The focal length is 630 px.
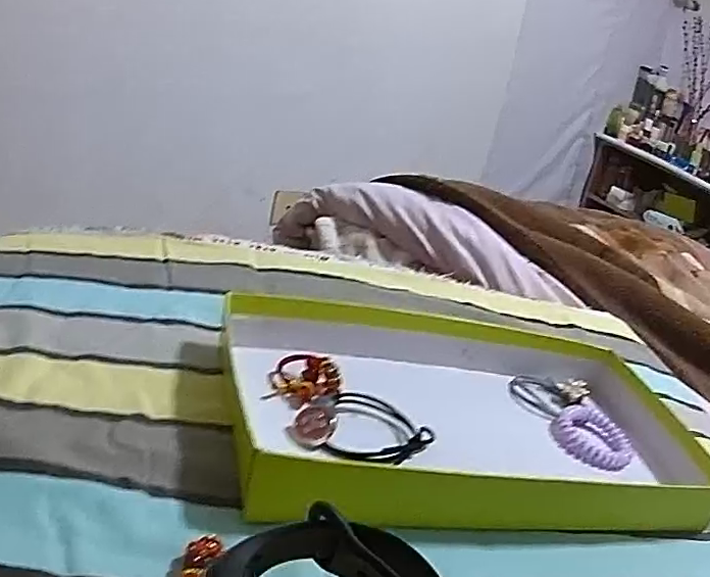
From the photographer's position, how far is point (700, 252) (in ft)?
5.083

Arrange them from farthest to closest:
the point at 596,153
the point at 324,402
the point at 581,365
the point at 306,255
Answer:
the point at 596,153
the point at 306,255
the point at 581,365
the point at 324,402

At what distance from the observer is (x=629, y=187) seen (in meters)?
2.508

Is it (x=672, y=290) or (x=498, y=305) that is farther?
(x=672, y=290)

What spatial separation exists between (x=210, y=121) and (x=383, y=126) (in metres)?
0.518

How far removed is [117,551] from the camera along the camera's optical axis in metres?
0.194

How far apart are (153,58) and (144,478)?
3.894 feet

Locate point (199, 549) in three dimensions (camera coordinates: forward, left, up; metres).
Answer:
(0.198, 0.053, -0.090)

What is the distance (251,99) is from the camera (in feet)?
4.624

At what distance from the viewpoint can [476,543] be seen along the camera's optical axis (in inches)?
9.88

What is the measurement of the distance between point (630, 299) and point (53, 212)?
1079mm

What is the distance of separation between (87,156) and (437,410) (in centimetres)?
110.6

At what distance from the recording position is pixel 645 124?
7.979 ft

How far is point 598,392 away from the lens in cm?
42.8

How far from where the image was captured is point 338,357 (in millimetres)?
372

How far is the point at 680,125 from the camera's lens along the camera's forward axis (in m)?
2.470

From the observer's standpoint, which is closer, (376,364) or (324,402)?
(324,402)

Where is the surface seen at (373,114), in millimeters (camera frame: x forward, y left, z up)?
(1660, -65, 472)

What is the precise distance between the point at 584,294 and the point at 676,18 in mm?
2415

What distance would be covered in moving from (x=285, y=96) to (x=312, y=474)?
1.359 metres

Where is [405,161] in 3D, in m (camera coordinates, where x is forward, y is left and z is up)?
(1.807, -0.154, 0.372)

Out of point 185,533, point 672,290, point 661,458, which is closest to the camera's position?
point 185,533

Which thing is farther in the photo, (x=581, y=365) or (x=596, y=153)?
(x=596, y=153)
